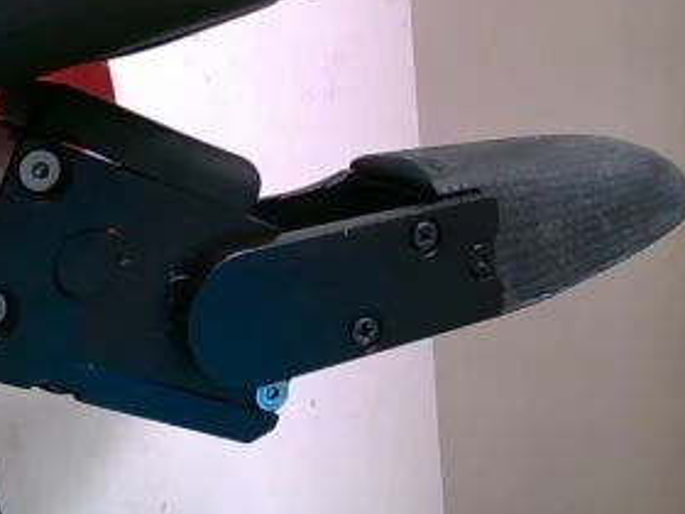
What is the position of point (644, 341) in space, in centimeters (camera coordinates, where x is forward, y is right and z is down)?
(50.7, 15.5, 4.3)

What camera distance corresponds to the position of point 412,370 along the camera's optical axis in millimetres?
508

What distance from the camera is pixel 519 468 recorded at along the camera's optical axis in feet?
1.85

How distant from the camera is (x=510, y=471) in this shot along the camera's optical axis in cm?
56.6

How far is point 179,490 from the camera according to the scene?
0.959ft

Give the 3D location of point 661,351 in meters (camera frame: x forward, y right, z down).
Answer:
(0.507, 0.164, 0.048)

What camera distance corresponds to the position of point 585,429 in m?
0.54

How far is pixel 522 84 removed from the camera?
459 millimetres

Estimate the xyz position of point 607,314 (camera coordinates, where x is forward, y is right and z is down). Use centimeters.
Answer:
(50.5, 13.6, 2.9)

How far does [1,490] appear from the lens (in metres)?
0.22

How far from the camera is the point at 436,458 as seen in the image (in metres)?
0.56

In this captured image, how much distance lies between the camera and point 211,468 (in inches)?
12.22
